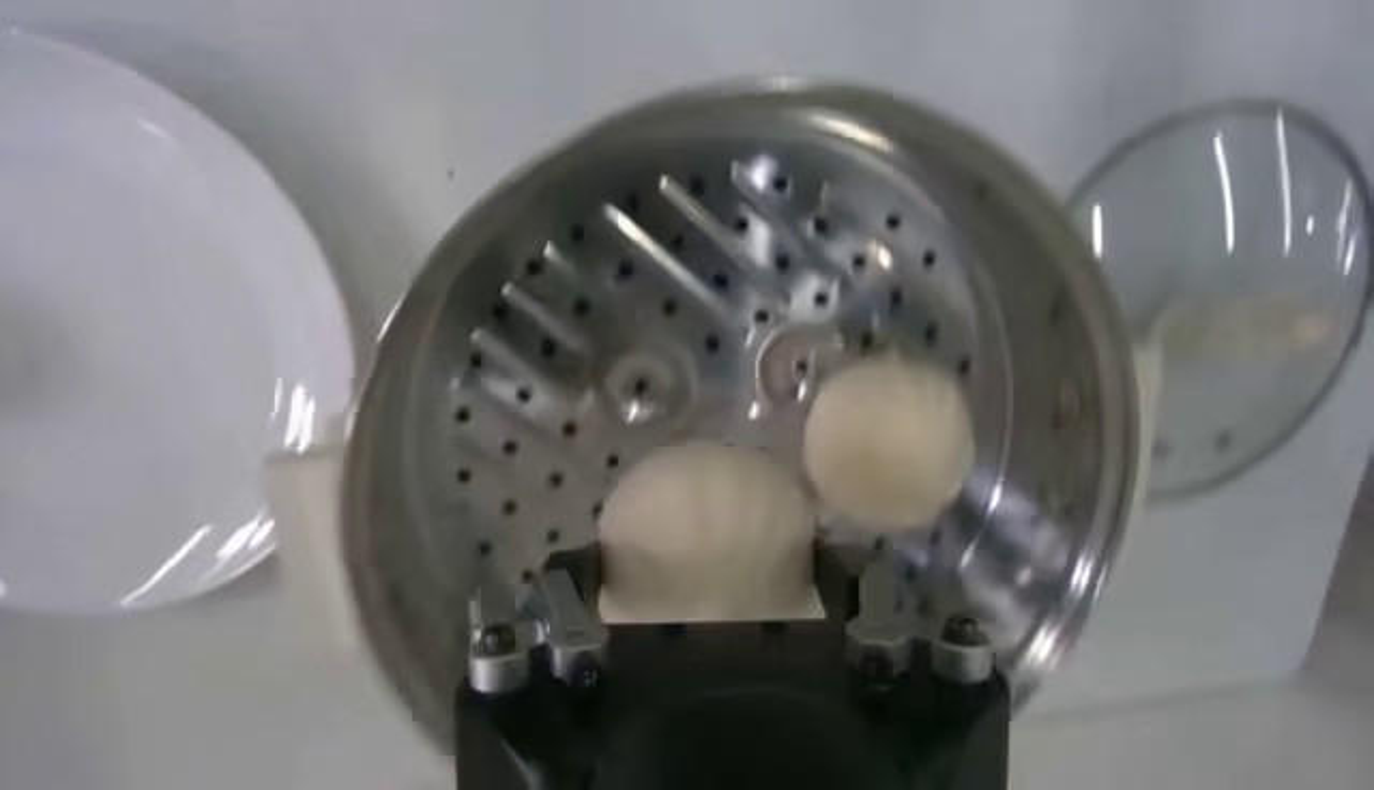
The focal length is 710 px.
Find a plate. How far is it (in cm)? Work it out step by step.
Pixel: (179, 353)
Edge pixels: (177, 99), (177, 600)
Apparent size = 600 - 99 = 501 px
Real size ~ 28.9 cm
Depth = focal length * real size / apparent size = 710 * 28.9 / 501 = 41.0 cm
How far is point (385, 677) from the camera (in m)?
0.251
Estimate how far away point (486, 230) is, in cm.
22.1
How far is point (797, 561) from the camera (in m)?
0.228
